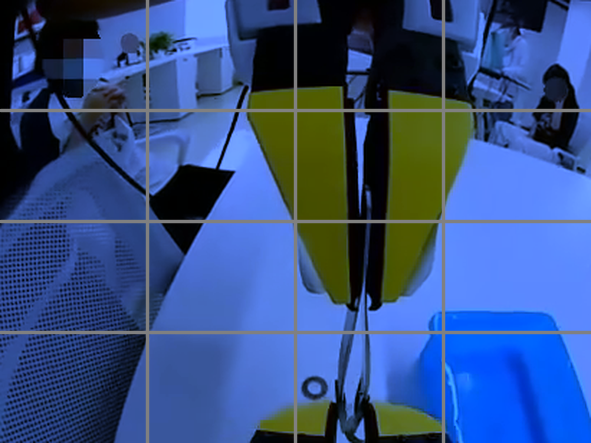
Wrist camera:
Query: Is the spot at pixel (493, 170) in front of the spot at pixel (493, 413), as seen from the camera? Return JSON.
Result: {"value": false}
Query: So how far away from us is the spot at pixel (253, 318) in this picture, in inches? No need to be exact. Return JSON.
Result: {"value_in": 10}
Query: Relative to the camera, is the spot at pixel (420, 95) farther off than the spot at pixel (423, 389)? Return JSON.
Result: {"value": false}
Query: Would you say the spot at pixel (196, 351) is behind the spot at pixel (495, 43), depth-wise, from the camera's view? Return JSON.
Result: {"value": false}
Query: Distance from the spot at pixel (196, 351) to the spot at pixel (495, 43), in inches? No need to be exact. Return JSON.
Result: {"value_in": 82}
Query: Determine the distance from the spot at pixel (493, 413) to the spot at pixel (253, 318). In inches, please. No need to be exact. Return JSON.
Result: {"value_in": 9}
